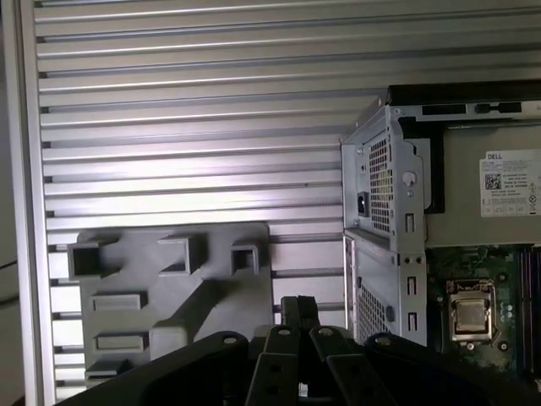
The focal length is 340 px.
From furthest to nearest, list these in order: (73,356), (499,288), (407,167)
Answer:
(73,356) → (499,288) → (407,167)

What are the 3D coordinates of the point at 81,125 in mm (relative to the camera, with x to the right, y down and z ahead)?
(-217, -93, 379)

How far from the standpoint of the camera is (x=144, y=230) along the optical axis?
0.37 m

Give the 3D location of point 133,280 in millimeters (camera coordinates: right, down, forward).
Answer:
(-154, 83, 373)

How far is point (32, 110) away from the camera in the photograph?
0.38 meters

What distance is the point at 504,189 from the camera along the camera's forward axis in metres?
0.21

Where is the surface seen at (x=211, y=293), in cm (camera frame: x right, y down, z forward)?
(-6.5, 9.4, 36.4)

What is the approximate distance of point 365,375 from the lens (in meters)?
0.08

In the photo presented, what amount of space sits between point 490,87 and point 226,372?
0.22 meters

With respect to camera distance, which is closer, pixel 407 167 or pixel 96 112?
pixel 407 167

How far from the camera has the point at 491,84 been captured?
20.1 cm

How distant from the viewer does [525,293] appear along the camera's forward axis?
1.155 feet

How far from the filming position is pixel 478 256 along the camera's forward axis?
1.169 ft

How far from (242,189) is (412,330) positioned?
0.23 meters

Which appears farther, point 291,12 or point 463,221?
point 291,12

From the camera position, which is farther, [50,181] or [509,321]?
[50,181]

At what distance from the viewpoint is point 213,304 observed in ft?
1.19

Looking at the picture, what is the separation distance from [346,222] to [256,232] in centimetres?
9.8

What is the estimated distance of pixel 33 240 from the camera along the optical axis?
15.37 inches

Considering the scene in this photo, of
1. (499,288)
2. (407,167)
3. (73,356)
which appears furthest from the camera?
(73,356)

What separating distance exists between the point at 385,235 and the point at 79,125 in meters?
0.35

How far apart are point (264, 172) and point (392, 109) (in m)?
0.19

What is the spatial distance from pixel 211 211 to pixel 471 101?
26.6 cm
